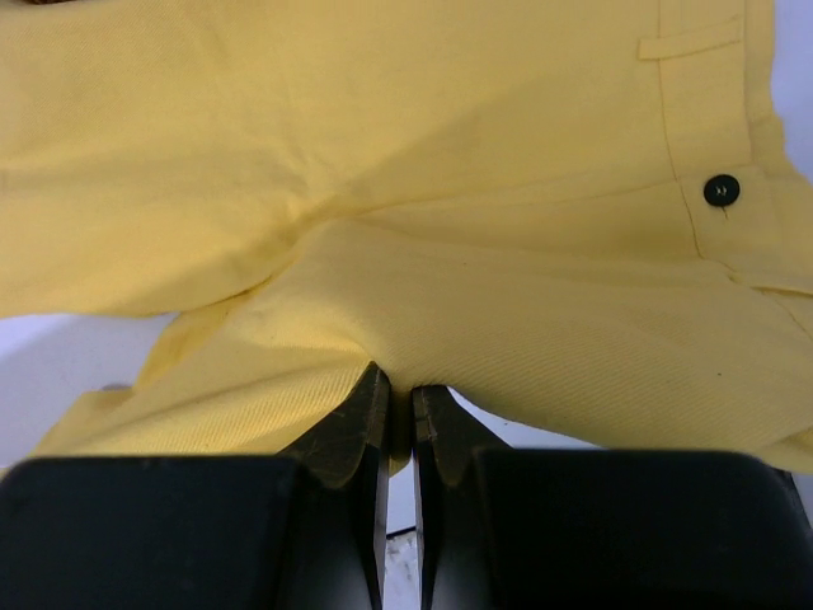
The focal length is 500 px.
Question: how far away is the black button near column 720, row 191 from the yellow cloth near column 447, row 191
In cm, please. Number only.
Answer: 16.4

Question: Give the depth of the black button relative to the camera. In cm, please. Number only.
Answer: 29.8

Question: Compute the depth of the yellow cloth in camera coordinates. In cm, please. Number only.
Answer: 32.1

